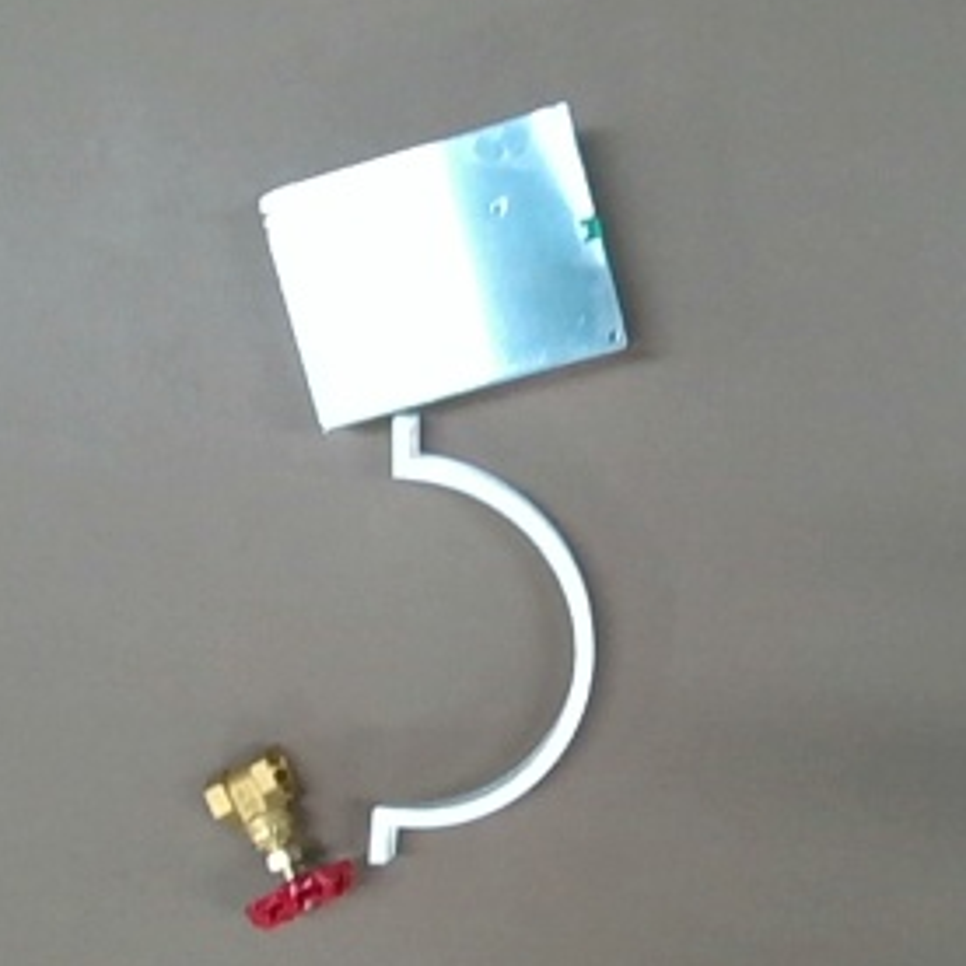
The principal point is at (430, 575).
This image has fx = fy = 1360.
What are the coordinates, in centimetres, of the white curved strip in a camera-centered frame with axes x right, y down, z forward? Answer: (-1.0, -4.7, 58.0)
